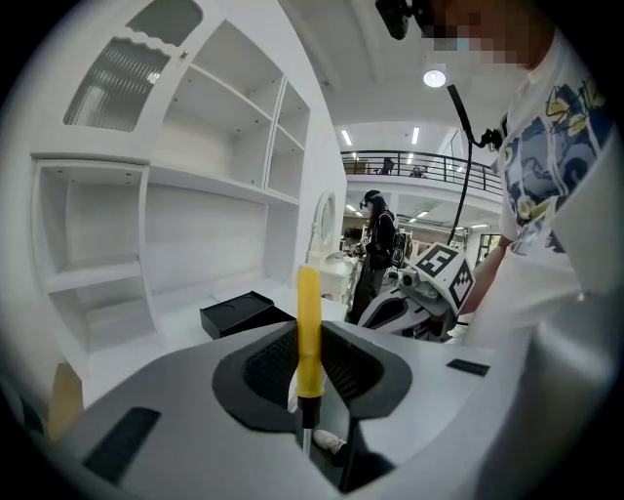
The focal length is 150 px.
Is point (303, 150) more in the foreground than point (199, 293)? Reply YES or NO.
NO
Where along the depth axis is point (292, 203), counting from the camera (cm)? Leave out the unit.
77
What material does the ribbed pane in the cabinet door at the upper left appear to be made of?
Glass or clear plastic
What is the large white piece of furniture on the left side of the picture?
A shelving unit with a cabinet
Please tell me whether point (337, 195) or the yellow handle @ (308, 332) is farther from the camera.
point (337, 195)
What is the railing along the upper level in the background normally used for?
It is normally used to prevent people from falling off the edge of the upper level.
